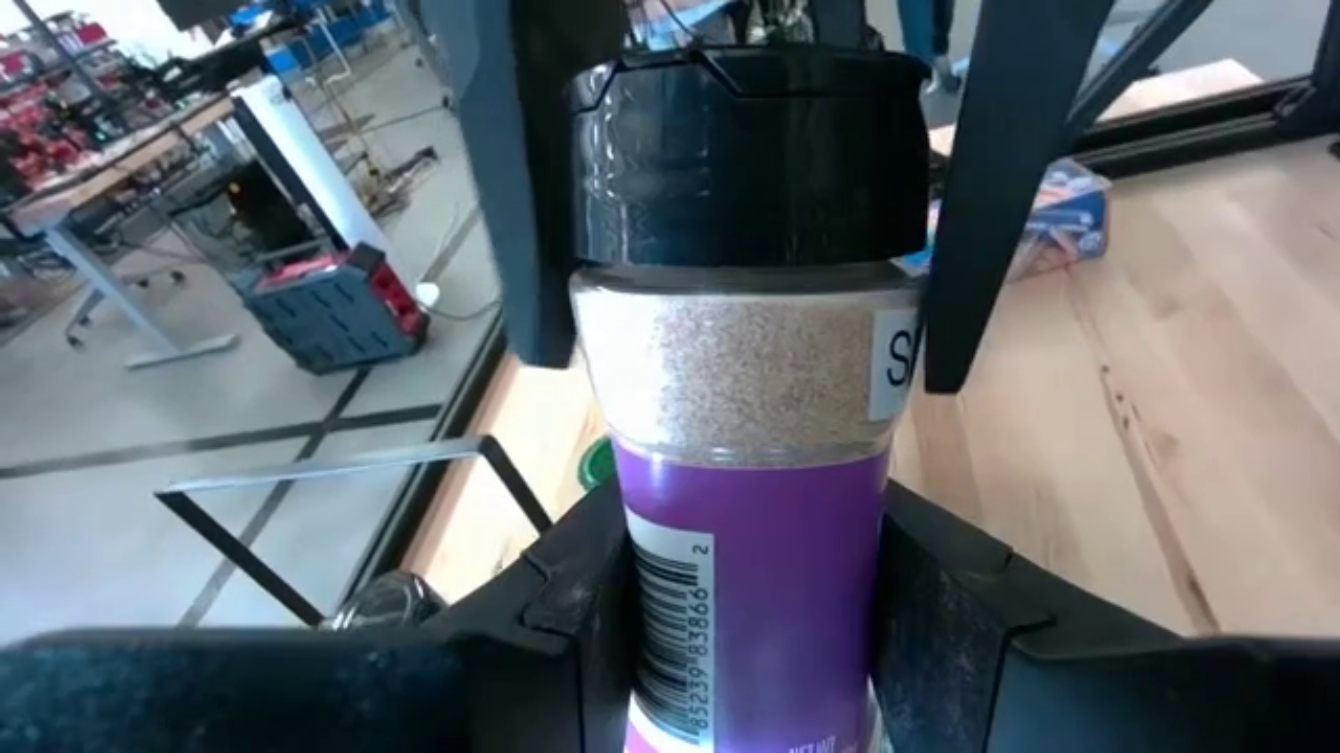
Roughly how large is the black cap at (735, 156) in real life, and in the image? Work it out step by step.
Physical size ≈ 3.8 cm
Edges: (574, 162), (928, 151)
Size in pixels = √((928 − 574)² + (162 − 151)²) = 354 px
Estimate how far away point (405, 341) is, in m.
2.418
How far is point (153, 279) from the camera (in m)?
3.904
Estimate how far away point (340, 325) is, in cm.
240.1
